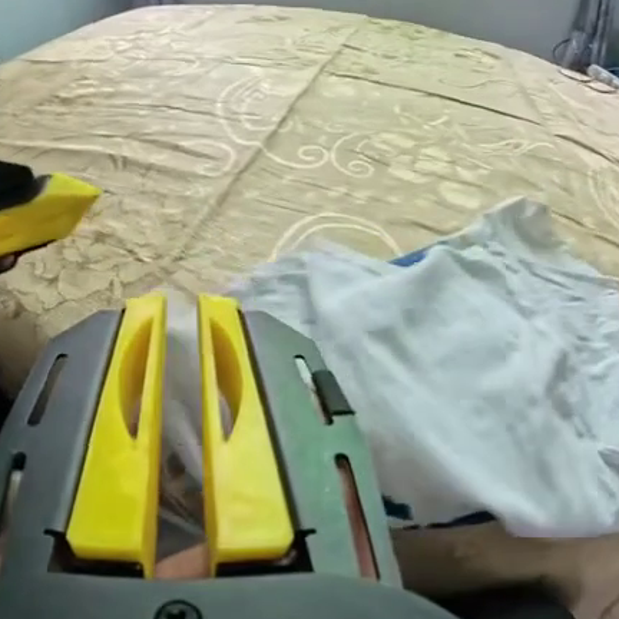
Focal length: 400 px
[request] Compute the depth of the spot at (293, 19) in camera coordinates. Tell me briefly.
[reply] Estimated at 1.217 m.
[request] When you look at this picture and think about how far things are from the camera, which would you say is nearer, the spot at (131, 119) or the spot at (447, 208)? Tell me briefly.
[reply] Going with the spot at (447, 208).
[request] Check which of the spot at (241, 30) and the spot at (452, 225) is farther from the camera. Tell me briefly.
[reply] That's the spot at (241, 30).
